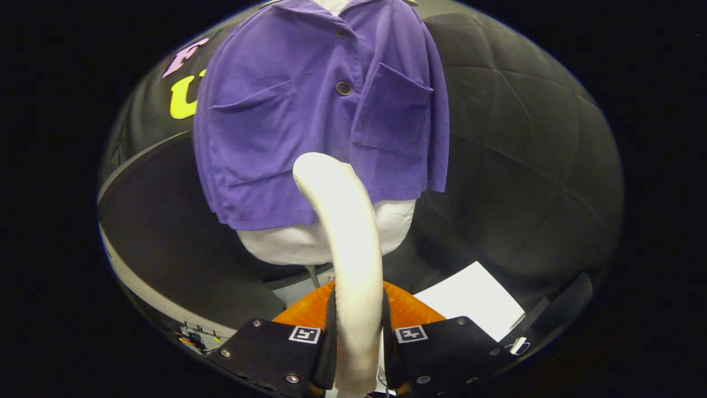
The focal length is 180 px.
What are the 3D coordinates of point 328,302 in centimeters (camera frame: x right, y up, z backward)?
(-2.0, -7.4, -10.5)

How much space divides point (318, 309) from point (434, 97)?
288mm

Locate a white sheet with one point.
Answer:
(475, 307)

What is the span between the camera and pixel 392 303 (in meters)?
0.103

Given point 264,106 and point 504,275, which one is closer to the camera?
point 264,106

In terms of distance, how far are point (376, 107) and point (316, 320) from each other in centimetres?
21.7

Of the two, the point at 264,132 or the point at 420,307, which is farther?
the point at 264,132

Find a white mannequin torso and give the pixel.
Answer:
(298,244)

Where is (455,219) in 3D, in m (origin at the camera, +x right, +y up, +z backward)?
(0.371, -0.059, -0.617)

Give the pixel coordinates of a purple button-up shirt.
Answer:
[310, 105]

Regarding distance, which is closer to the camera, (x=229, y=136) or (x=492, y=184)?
(x=229, y=136)

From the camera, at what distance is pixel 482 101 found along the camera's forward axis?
1.265 feet

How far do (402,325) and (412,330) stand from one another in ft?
0.039

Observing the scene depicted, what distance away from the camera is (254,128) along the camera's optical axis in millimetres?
144

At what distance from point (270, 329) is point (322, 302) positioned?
0.049 meters

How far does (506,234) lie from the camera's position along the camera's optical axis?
43.4 centimetres

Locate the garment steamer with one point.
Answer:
(348,237)

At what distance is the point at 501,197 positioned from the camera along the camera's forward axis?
44.0 cm

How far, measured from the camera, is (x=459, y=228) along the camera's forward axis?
60.9cm

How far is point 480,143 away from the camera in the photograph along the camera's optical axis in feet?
1.514

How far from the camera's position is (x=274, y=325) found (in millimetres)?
64
